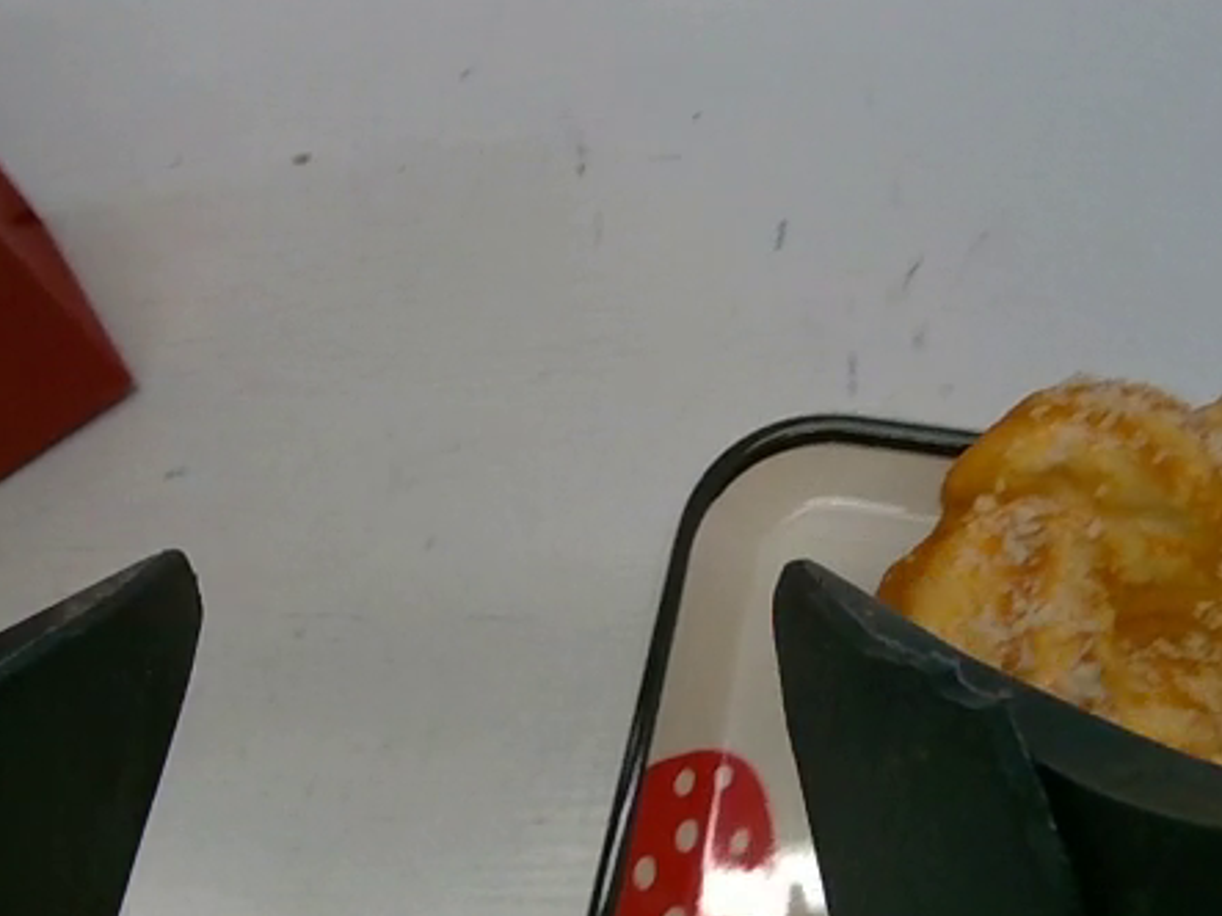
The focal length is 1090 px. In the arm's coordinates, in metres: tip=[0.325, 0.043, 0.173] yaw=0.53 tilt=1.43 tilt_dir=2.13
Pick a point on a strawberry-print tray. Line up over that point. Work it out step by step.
Strawberry-print tray: at (707, 856)
Spot straight below the gripper: (614, 827)
Offset right in the image ≈ 0.023 m
Offset up in the image ≈ -0.006 m
Image right, in the arm's axes = (cos(yaw), sin(yaw)) = (cos(0.53), sin(0.53)) = (0.863, 0.506)
Image up, in the arm's axes = (-sin(yaw), cos(yaw)) = (-0.506, 0.863)
Move = offset right × image right + offset up × image up = 0.023 × (0.863, 0.506) + (-0.006) × (-0.506, 0.863) = (0.023, 0.006) m
Goal = tip + move = (0.325, 0.043) + (0.023, 0.006) = (0.348, 0.049) m
Distance to move = √(0.023² + 0.006²) = 0.024 m
Lined up already (within 0.02 m)? 0.024 ≥ 0.02, so no
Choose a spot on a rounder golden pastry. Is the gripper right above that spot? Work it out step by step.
Rounder golden pastry: at (1193, 572)
Spot straight below the gripper: (614, 827)
Offset right in the image ≈ 0.125 m
Offset up in the image ≈ 0.029 m
Image right, in the arm's axes = (cos(yaw), sin(yaw)) = (cos(0.53), sin(0.53)) = (0.863, 0.506)
Image up, in the arm's axes = (-sin(yaw), cos(yaw)) = (-0.506, 0.863)
Move = offset right × image right + offset up × image up = 0.125 × (0.863, 0.506) + 0.029 × (-0.506, 0.863) = (0.093, 0.088) m
Goal = tip + move = (0.325, 0.043) + (0.093, 0.088) = (0.418, 0.131) m
Distance to move = √(0.093² + 0.088²) = 0.128 m
Lined up (within 0.02 m)? 0.128 ≥ 0.02, so no
